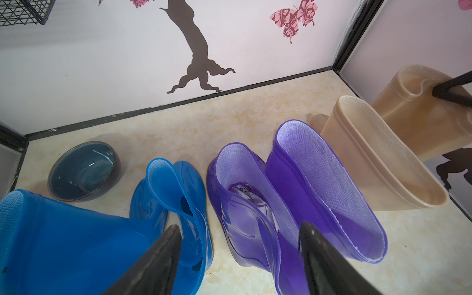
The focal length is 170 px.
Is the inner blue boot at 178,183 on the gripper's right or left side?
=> Left
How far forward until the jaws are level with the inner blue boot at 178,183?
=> 3.2 inches
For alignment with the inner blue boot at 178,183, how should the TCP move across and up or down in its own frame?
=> 2.6 inches to the left, 1.4 inches down
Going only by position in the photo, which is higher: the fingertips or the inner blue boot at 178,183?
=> The inner blue boot at 178,183
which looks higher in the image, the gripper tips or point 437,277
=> The gripper tips
